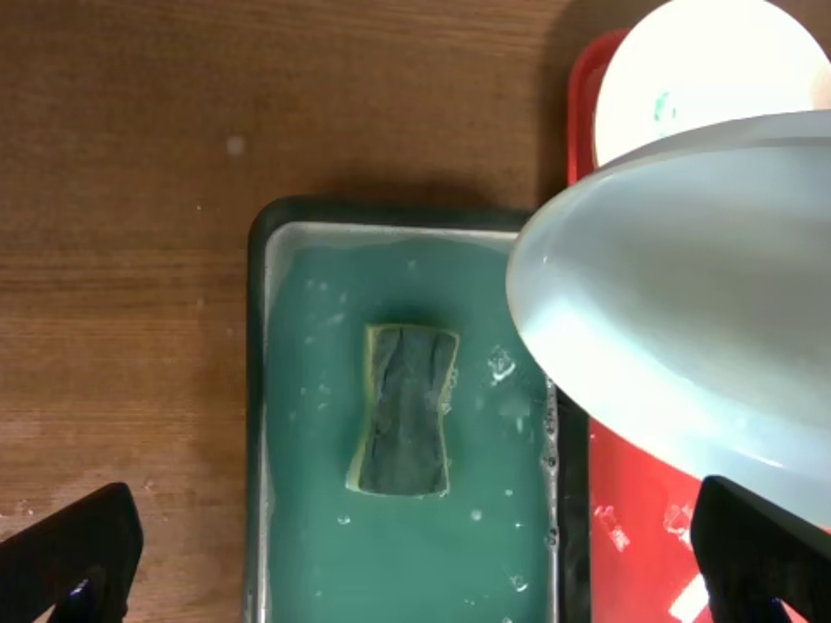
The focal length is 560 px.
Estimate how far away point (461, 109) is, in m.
0.360
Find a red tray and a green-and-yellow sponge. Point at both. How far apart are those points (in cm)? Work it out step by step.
Red tray: at (625, 520), depth ≈ 35.6 cm
Green-and-yellow sponge: at (400, 412), depth ≈ 29.3 cm
Gap in the image plane ≈ 16.2 cm
Depth gap = 35.6 - 29.3 = 6.3 cm
Total distance = √(gap in the image plane² + depth gap²) = √(16.2² + 6.3²) = 17.4 cm
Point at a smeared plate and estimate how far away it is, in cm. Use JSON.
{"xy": [714, 70], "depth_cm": 38.9}
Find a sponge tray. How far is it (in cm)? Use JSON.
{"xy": [272, 435], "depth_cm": 31.2}
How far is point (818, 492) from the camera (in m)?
0.209
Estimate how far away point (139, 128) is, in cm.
31.8
